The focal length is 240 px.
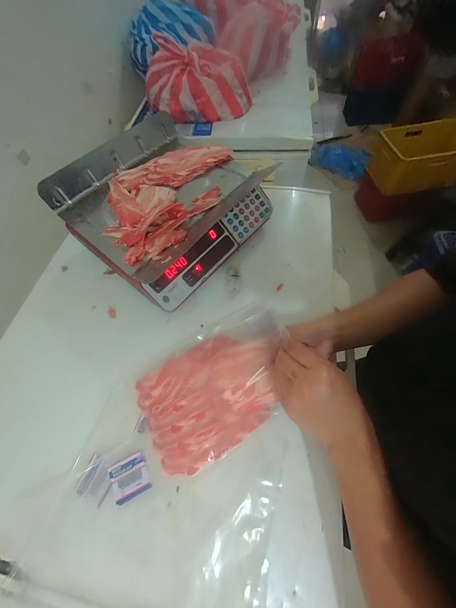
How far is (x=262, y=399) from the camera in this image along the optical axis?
13.63 inches

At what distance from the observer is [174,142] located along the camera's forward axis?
59.6cm

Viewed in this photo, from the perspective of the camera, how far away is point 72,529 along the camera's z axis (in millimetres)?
331

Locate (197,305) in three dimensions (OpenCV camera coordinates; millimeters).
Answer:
(-62, 2, 499)

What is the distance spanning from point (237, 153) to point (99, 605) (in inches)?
41.07

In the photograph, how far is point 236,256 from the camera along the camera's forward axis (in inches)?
21.71

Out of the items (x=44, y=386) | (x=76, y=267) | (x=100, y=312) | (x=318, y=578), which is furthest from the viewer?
(x=76, y=267)

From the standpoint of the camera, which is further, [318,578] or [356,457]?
[318,578]

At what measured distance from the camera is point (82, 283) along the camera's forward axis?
54.6cm

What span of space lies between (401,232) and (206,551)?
7.233 feet

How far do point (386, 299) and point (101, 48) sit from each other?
1.151 metres

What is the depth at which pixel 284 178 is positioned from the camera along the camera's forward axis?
88.9cm

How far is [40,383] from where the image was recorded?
43.9cm

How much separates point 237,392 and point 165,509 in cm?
18.7

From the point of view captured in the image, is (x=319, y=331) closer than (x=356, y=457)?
No

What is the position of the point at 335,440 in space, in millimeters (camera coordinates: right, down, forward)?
(122, 154, 275)

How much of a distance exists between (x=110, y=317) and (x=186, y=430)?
27.1cm

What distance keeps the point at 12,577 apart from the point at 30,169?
78.8 centimetres

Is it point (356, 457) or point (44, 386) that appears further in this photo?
point (44, 386)

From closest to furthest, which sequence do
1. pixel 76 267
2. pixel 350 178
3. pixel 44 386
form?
pixel 44 386 < pixel 76 267 < pixel 350 178

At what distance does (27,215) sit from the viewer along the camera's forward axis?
0.631 meters

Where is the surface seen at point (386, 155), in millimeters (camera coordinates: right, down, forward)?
(913, -855, 1397)

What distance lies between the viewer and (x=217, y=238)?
507 mm
